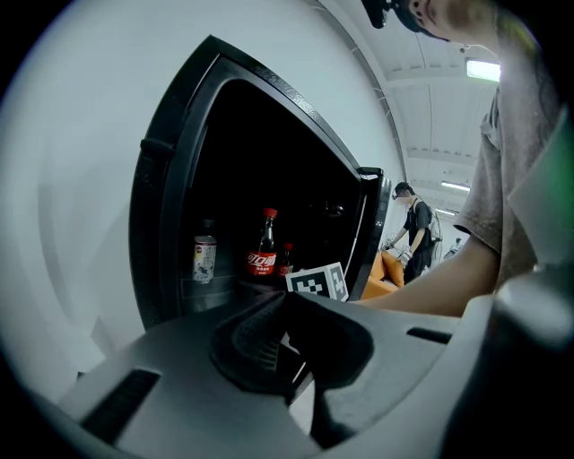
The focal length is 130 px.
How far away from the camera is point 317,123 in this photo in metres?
0.14

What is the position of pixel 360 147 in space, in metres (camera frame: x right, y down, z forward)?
(0.688, -0.758, 1.060)

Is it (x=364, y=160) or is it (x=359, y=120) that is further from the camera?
(x=364, y=160)

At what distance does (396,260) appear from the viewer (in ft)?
4.52

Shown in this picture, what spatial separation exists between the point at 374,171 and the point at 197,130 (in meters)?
0.33

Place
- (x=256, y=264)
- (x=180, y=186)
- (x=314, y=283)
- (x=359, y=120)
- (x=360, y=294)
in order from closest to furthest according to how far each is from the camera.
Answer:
(x=180, y=186), (x=314, y=283), (x=256, y=264), (x=360, y=294), (x=359, y=120)

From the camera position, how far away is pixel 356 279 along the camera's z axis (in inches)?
11.26

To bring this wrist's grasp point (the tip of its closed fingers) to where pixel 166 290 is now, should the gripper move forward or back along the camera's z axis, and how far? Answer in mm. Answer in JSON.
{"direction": "back", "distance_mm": 31}

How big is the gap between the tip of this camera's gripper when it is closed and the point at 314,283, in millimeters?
79

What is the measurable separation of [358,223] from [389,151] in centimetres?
242.8

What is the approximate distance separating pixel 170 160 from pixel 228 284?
44.9cm

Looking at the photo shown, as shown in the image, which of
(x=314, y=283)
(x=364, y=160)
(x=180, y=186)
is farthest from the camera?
(x=364, y=160)

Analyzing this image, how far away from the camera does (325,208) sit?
30.1 centimetres

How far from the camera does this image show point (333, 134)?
6.55 inches

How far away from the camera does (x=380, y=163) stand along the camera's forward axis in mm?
1511

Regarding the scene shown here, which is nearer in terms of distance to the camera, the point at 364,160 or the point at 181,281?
the point at 181,281

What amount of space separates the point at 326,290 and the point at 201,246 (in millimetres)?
311

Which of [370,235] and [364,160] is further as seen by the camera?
[364,160]

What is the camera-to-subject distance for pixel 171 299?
3.27 inches

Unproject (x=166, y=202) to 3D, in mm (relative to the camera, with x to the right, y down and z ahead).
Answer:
(-77, -17, 69)

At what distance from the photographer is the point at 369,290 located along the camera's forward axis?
1.01m

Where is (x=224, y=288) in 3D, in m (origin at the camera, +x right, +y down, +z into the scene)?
(-0.211, 0.202, 0.413)

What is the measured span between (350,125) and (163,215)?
130.5 centimetres

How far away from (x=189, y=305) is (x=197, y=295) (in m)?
0.05

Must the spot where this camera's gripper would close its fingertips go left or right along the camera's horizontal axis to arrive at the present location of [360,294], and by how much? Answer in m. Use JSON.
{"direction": "right", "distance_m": 0.181}

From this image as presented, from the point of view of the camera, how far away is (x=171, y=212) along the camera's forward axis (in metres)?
0.07

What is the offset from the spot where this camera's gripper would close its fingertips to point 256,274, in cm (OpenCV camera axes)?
(-6.5, 3.5, 13.7)
